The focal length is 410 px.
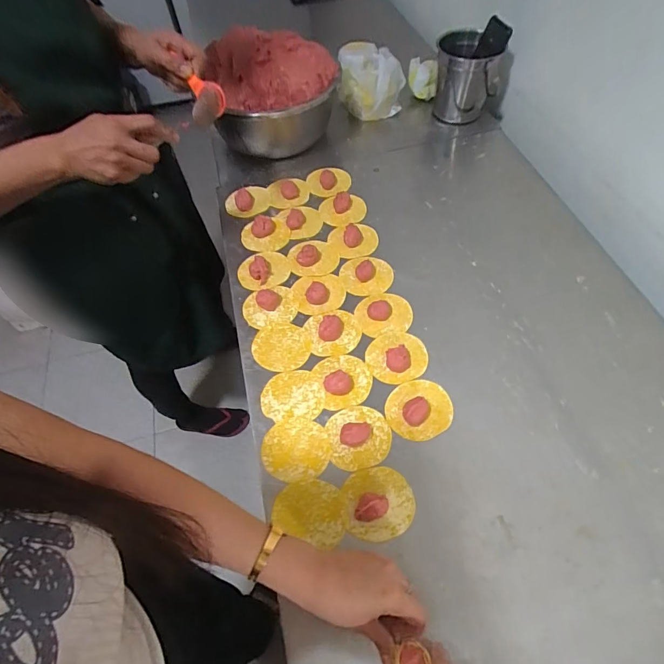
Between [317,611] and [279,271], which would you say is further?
[279,271]

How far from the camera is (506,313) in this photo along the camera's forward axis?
61.2 centimetres

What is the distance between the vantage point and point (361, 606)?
0.37 meters

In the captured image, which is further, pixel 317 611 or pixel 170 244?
pixel 170 244

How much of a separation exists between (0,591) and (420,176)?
814 mm

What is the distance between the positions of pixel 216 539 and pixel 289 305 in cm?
35.5

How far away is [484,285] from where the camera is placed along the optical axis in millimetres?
642

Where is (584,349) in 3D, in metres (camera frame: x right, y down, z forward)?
(0.349, 0.023, 0.562)

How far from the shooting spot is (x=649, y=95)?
2.136ft

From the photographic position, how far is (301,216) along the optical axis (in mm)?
750

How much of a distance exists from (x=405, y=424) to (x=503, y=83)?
0.73 meters

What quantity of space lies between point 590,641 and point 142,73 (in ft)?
3.07

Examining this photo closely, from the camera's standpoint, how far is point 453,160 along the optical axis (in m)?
0.81

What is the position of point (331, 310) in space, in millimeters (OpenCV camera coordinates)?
(-1, -33, 631)

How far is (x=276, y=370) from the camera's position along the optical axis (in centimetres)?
58.1

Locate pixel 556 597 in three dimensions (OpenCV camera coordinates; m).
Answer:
(0.230, 0.272, 0.417)

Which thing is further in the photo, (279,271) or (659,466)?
(279,271)

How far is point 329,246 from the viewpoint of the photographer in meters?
0.70

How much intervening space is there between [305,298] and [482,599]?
0.44 m

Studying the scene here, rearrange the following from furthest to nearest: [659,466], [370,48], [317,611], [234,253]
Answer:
[370,48] > [234,253] > [659,466] > [317,611]

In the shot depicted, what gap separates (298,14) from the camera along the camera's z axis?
4.662 feet

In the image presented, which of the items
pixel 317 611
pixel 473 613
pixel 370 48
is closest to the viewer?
pixel 317 611

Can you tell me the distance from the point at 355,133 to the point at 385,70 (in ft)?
0.42
